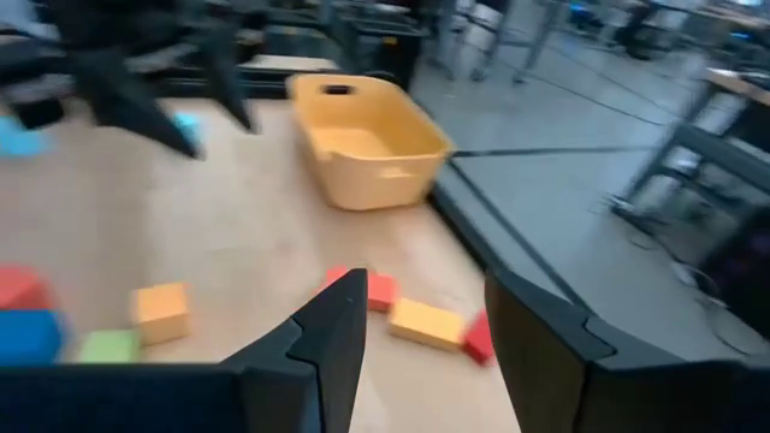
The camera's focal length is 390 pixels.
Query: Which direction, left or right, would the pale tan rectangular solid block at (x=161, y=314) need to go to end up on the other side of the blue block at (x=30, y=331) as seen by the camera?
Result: Left.
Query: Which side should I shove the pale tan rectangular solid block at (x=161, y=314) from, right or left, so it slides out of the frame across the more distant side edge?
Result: Left.
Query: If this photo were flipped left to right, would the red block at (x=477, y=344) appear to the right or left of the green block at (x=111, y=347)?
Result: Left.
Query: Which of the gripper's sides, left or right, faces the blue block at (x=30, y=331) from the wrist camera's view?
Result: Left.
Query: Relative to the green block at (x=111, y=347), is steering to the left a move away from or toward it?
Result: Toward.
